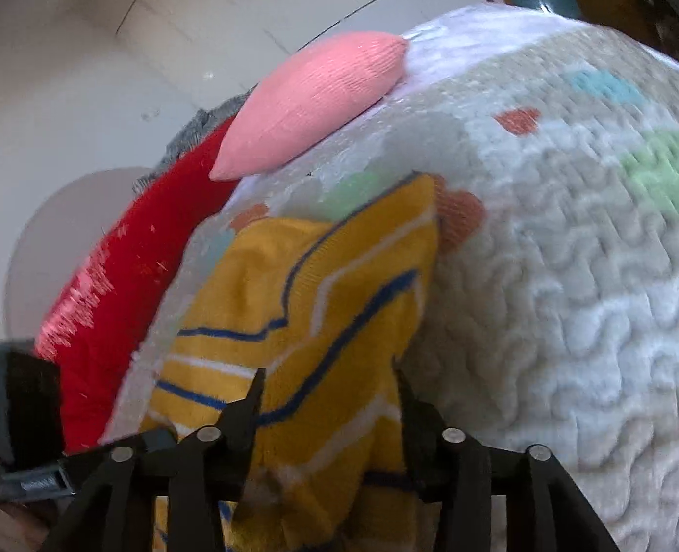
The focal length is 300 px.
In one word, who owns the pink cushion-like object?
Unknown
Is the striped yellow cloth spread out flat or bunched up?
The striped yellow cloth is bunched up.
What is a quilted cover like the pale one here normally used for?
Covering a bed
Which is the closer of the two, the garment seen at (333, 303) or the spot at (317, 537)?
the spot at (317, 537)
Give me the depth of the spot at (489, 307).
about 12.1 centimeters
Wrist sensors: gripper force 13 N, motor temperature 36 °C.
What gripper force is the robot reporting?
The reported gripper force is 13 N.
